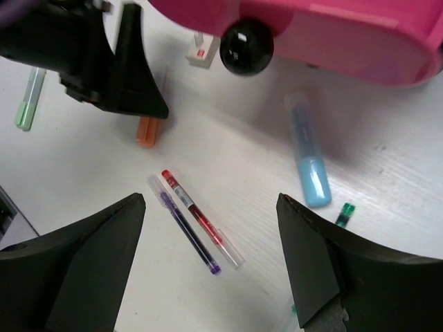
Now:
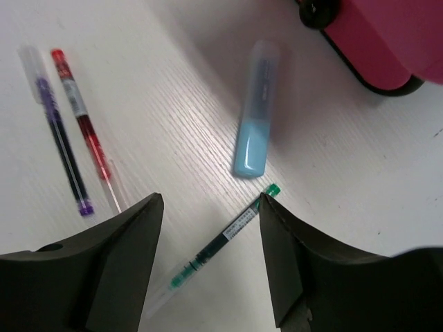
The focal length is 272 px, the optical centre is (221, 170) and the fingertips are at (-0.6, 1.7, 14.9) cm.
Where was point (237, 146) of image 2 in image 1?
[303, 183]
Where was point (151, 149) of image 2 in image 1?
[242, 211]
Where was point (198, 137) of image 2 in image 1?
[271, 188]
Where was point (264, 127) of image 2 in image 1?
[316, 160]
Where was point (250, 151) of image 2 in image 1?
[315, 184]
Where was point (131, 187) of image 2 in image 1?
[238, 243]
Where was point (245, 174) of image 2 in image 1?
[319, 204]
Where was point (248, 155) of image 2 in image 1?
[314, 187]
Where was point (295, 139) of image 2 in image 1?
[353, 153]
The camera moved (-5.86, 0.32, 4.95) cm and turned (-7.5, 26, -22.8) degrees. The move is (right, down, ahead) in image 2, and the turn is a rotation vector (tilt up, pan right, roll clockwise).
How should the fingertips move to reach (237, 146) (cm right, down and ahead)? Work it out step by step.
Same point in image 1: (303, 183)
Lens distortion: small
Corrected for the turn = (303, 183) rotated by (7.5, -26, 22.8) degrees = (176, 153)
Shift in x = 176 − 237 = -61 px
Pixels from centre = 176 − 221 = -45 px
Depth = (focal length × move right − pixels from centre × move ahead) / shift = (272 × (-5.86) − (-45) × 4.95) / (-61) = (-1593.92 − (-222.75)) / (-61) = -1371.17 / (-61) = 22.5 cm
Right of the camera = (x − centre x) × depth / focal length = (237 − 221) × 22.5 / 272 = 1.3 cm
Down from the camera = (y − centre y) × depth / focal length = (146 − 170) × 22.5 / 272 = -2.0 cm
Offset = (right, down, depth) − fingertips = (1.3, -2.0, 22.5) − (-0.6, 1.7, 14.9) = (1.9, -3.7, 7.6) cm
Would closing now pinch that exact spot? no
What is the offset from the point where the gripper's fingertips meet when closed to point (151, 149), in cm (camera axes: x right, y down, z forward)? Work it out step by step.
Same point in image 1: (242, 211)
Lens distortion: small
Corrected for the turn = (242, 211) rotated by (7.5, -26, 22.8) degrees = (105, 157)
Shift in x = 105 − 151 = -46 px
Pixels from centre = 105 − 221 = -116 px
Depth = (focal length × move right − pixels from centre × move ahead) / shift = (272 × (-5.86) − (-116) × 4.95) / (-46) = (-1593.92 − (-574.2)) / (-46) = -1019.72 / (-46) = 22.2 cm
Right of the camera = (x − centre x) × depth / focal length = (151 − 221) × 22.2 / 272 = -5.7 cm
Down from the camera = (y − centre y) × depth / focal length = (149 − 170) × 22.2 / 272 = -1.7 cm
Offset = (right, down, depth) − fingertips = (-5.7, -1.7, 22.2) − (-0.6, 1.7, 14.9) = (-5.1, -3.4, 7.3) cm
Would closing now pinch that exact spot? no
